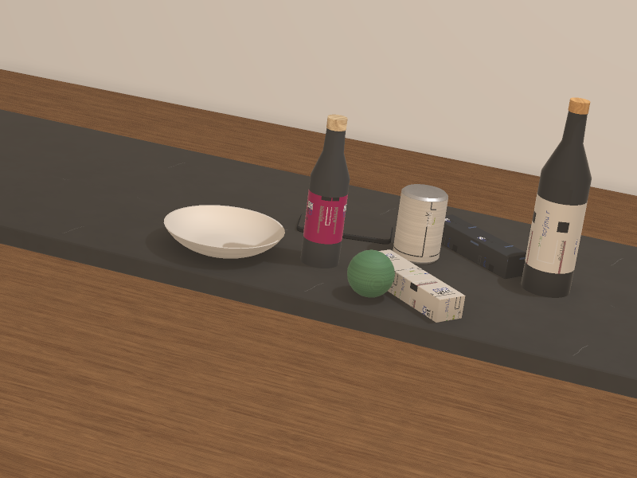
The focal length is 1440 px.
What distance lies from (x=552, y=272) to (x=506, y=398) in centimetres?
171.3

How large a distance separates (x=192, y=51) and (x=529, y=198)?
5.199ft

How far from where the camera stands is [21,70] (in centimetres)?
630.9

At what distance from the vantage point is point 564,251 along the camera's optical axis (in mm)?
2161

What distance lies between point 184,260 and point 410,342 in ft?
1.216

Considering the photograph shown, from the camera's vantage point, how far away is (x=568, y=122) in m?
2.122

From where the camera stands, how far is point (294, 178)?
8.467 ft

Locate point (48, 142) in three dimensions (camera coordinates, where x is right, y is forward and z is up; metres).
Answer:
(-0.491, 2.614, 0.176)

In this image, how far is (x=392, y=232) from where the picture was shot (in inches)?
92.81

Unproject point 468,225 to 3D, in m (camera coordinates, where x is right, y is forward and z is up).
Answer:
(0.245, 2.341, 0.023)

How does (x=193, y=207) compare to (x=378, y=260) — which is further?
(x=193, y=207)

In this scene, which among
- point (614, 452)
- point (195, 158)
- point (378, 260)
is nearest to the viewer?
point (378, 260)

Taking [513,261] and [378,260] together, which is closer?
[378,260]

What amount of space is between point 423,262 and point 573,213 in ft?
0.833

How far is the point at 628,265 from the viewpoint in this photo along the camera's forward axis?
2.359 metres

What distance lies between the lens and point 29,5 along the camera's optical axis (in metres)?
6.201

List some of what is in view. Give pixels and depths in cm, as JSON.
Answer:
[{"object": "bottle", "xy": [327, 200], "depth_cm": 215.1}]

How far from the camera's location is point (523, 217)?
5261mm
